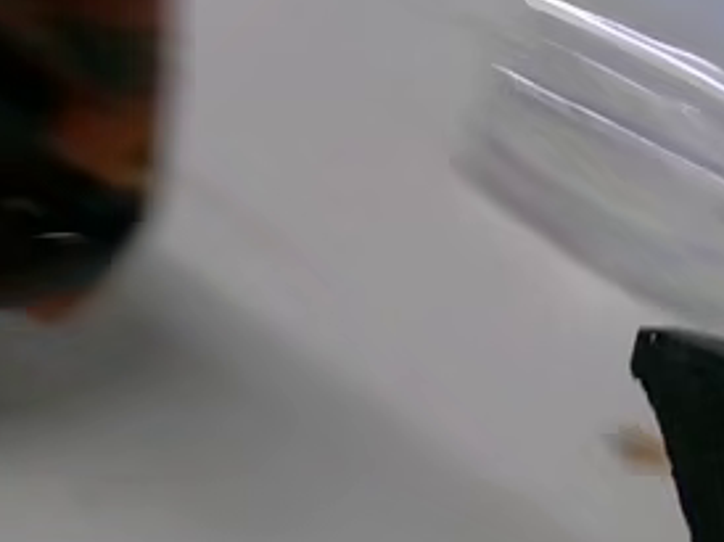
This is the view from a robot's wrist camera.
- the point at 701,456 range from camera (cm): 9.8
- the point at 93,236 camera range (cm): 17.3
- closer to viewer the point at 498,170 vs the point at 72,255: point at 72,255
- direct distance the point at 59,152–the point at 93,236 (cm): 1.8
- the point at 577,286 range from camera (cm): 28.0
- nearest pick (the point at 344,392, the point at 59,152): point at 59,152
